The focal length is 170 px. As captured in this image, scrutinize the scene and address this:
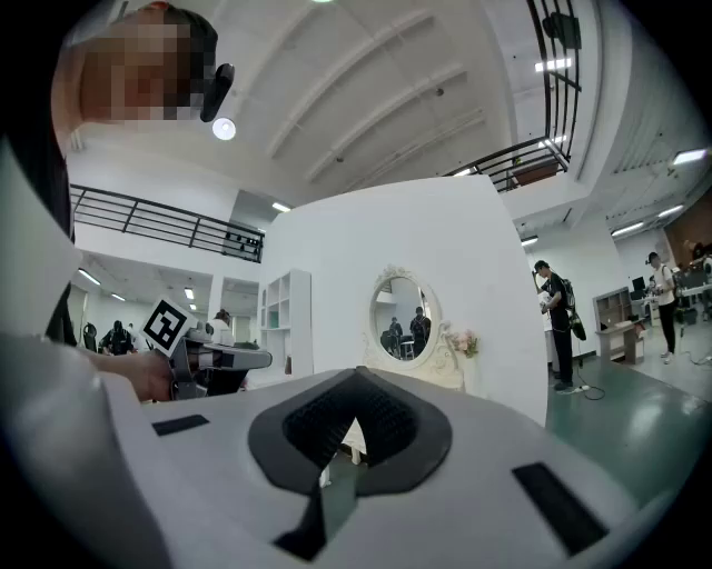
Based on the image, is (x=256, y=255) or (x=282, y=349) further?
(x=256, y=255)

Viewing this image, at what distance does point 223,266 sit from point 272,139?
11.834 ft

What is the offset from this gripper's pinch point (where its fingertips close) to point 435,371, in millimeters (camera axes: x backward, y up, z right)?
(-760, -448, 465)

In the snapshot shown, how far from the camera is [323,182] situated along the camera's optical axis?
4937 mm

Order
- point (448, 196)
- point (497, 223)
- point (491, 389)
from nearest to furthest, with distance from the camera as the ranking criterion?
point (491, 389) < point (497, 223) < point (448, 196)

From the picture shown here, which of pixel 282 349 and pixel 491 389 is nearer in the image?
pixel 491 389

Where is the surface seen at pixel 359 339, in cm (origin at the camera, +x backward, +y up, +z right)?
(-130.1, -42.6, 2.3)

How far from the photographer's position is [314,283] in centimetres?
184.2

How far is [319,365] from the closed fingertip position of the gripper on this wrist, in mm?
1699

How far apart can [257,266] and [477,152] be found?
6.242 m

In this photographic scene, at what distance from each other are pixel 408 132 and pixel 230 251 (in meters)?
5.359

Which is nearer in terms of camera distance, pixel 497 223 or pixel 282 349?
pixel 497 223

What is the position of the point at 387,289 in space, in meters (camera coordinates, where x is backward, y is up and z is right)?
(-1.232, -0.026, 0.228)

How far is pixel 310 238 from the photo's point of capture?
6.770ft

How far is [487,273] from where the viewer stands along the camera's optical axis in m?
0.795

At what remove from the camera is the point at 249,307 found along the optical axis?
3.908m

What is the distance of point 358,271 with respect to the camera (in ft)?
4.687

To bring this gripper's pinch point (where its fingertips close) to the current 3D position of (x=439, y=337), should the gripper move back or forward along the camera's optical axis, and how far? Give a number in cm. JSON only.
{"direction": "forward", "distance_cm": 78.1}

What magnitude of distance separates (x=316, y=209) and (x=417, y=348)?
2.034m

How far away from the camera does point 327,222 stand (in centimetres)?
186.5

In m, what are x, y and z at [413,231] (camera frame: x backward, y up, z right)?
(-1.141, 0.391, 0.404)

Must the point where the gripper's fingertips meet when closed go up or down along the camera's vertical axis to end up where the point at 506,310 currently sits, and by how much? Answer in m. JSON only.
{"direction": "down", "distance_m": 0.076}

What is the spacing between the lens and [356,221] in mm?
1546

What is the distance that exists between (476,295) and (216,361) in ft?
3.520

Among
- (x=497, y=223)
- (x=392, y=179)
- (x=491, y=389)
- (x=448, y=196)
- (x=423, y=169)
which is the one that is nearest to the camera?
(x=491, y=389)

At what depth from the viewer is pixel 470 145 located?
3264mm

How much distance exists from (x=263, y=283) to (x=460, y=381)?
3.329 meters
